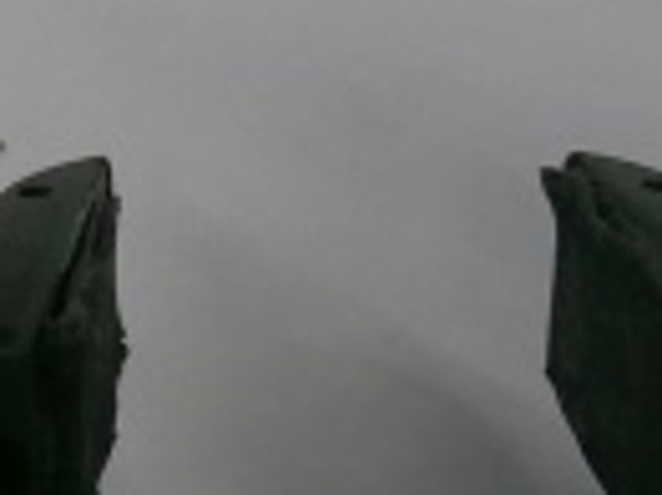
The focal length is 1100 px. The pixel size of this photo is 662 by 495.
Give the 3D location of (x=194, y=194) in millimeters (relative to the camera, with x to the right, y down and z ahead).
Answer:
(-18, -7, 142)

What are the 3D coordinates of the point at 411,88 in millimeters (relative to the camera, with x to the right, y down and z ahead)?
(11, -22, 148)

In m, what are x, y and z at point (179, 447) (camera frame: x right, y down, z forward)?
(-0.018, 0.023, 0.129)

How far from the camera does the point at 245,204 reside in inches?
5.56

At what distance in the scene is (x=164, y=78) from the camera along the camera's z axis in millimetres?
150

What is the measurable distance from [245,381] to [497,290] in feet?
0.106

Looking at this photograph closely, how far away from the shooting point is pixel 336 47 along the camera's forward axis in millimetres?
151

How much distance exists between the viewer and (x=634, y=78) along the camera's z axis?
147 mm

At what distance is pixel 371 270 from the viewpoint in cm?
13.8

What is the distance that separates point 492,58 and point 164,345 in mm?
58

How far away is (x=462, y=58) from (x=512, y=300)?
0.035 metres

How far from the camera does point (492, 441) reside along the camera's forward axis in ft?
0.424

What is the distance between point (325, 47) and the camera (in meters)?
0.151

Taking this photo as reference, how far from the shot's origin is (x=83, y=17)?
0.507 feet

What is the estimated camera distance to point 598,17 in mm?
152
